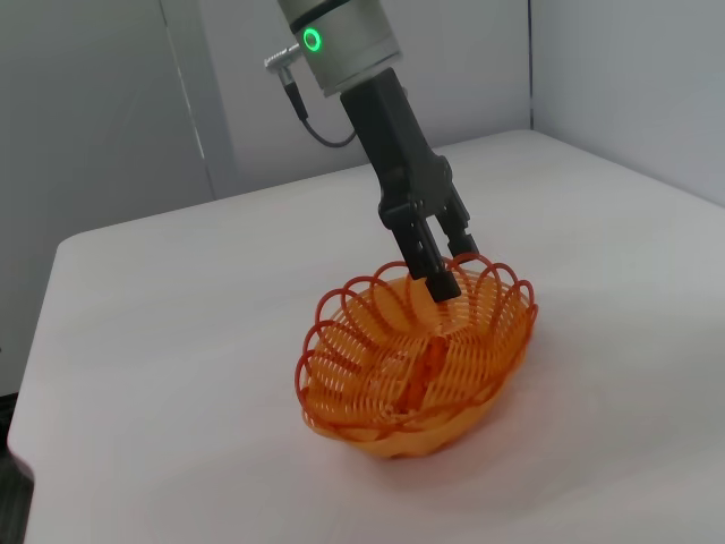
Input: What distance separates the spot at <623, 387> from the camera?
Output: 40.7 centimeters
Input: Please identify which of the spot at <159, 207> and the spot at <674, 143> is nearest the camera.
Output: the spot at <674, 143>
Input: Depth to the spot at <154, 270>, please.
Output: 66.8 centimeters
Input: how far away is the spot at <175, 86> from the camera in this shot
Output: 101.4 centimeters
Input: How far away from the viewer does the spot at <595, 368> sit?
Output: 42.7 centimeters
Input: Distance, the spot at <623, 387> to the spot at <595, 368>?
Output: 2.4 centimeters
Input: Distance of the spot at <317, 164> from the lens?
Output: 89.9 centimeters
